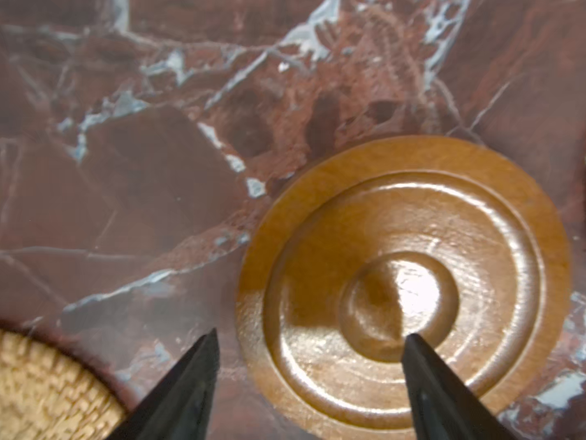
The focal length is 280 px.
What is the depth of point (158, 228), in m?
0.092
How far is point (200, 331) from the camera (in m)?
0.102
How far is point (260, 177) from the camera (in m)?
0.089
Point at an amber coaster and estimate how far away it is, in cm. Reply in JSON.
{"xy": [412, 236], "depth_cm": 8.6}
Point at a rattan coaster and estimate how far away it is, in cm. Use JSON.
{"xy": [1, 387], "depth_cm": 9.9}
